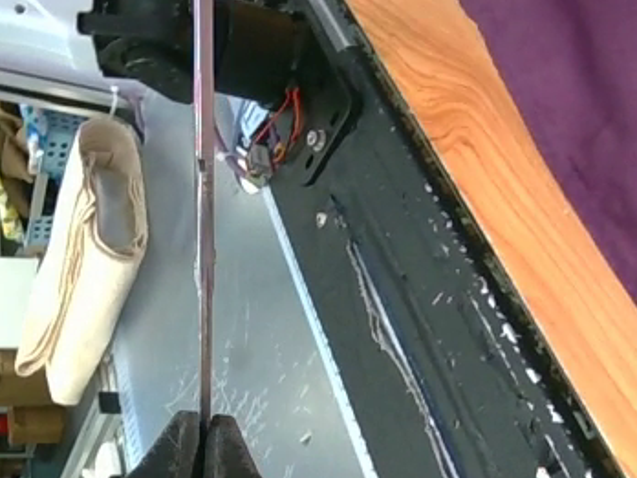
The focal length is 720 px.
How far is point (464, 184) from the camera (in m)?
0.350
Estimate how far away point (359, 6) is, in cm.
44.3
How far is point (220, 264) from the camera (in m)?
0.604
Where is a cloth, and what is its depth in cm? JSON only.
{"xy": [97, 244], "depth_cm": 75.4}
